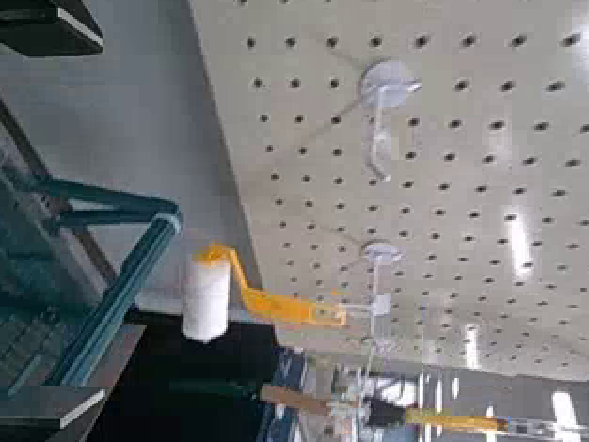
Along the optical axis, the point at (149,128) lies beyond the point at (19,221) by 83 mm.
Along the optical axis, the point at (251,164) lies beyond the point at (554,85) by 102 mm.
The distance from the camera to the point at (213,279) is 372 mm.
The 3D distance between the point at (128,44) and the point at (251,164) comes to 141 mm.
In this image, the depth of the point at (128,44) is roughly 346 mm.
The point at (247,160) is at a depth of 358 mm.
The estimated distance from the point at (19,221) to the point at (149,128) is 141 mm.
